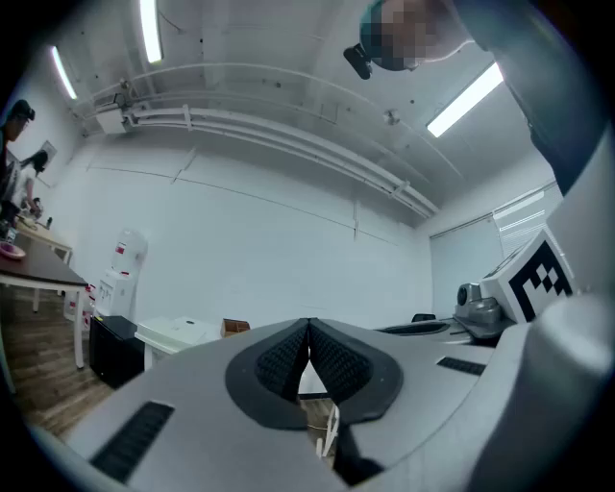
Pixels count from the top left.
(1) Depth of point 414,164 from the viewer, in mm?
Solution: About 2058 millimeters.
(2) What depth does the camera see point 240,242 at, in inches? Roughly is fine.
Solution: About 57 inches.
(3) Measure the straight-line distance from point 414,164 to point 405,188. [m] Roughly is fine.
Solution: About 0.92 meters.
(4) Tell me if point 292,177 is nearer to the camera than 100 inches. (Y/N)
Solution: Y.
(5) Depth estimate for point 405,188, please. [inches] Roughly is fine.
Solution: About 68 inches.
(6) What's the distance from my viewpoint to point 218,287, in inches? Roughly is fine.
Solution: About 50 inches.
